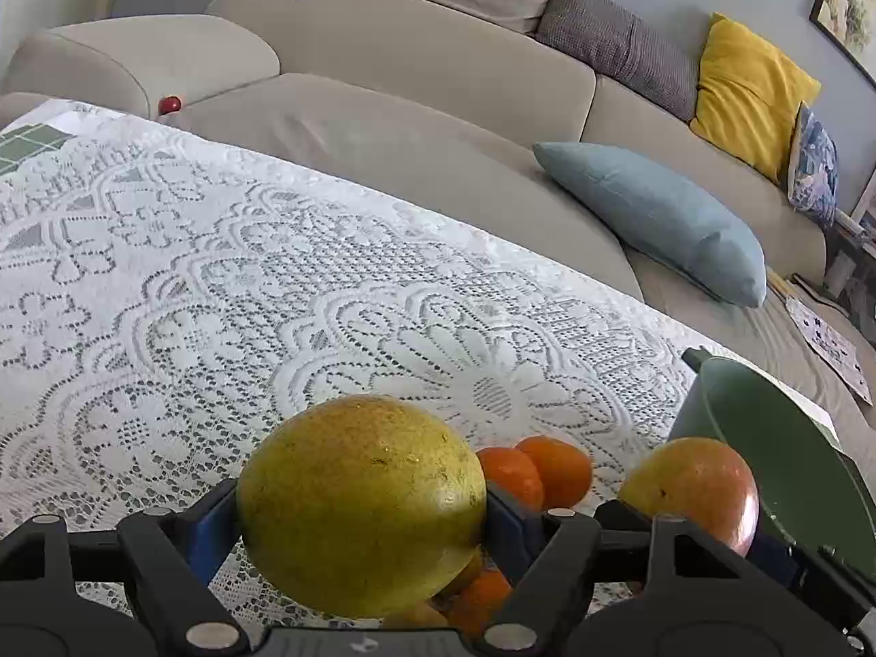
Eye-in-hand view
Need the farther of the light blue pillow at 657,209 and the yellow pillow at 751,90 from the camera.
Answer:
yellow pillow
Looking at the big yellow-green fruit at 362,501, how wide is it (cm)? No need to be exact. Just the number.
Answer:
6
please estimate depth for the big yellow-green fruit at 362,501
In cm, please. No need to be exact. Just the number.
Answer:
11
